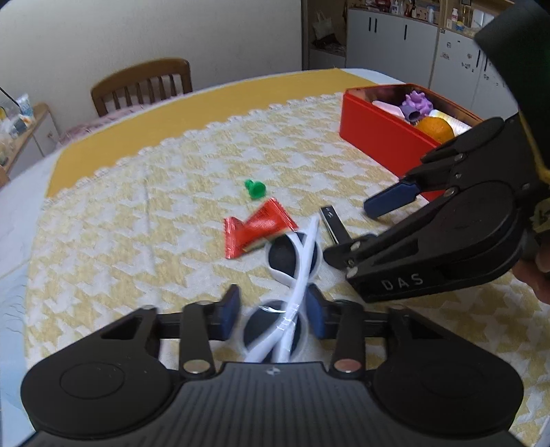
Prompt: More than 400 centimeters between the camera and the surface at (414,67)? (yes/no)
Response: No.

Prompt: Which is nearest the camera out of the surface at (240,219) and the surface at (350,127)?
Response: surface at (240,219)

Prompt: Camera-to-surface at (257,236) range in centimeters? A rough figure will do. Digits only.
Response: 19

